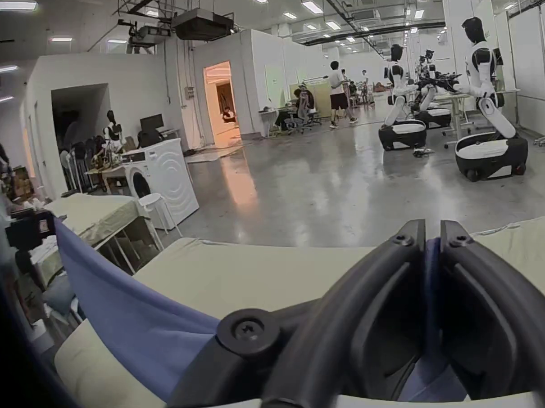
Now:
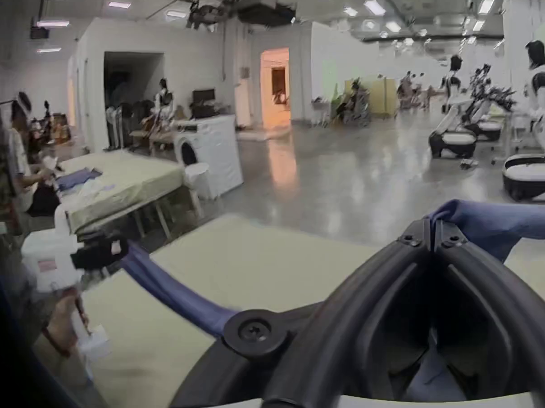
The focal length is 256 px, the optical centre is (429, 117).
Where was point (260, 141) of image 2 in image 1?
[212, 161]
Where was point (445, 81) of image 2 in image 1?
[387, 71]
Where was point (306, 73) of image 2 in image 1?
[250, 85]
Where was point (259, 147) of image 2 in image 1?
[213, 167]
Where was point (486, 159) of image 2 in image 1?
[439, 144]
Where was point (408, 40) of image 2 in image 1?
[351, 38]
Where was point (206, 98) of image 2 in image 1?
[154, 125]
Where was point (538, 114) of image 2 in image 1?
[482, 91]
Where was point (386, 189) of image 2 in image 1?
[342, 188]
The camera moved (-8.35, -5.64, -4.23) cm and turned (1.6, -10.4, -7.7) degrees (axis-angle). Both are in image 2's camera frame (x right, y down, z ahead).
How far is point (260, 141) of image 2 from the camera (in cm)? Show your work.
Match in image 1: (212, 161)
Lens distortion: too large to triangulate
Depth by eye ≈ 494.5 cm
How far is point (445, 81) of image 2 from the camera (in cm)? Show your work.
Match in image 1: (387, 71)
Lens distortion: small
Corrected for the turn = (387, 71) rotated by (-1.6, 10.4, 7.7) degrees = (440, 77)
Shift in x = 440 - 445 = -5 px, too small to triangulate
Depth by eye ≈ 378.9 cm
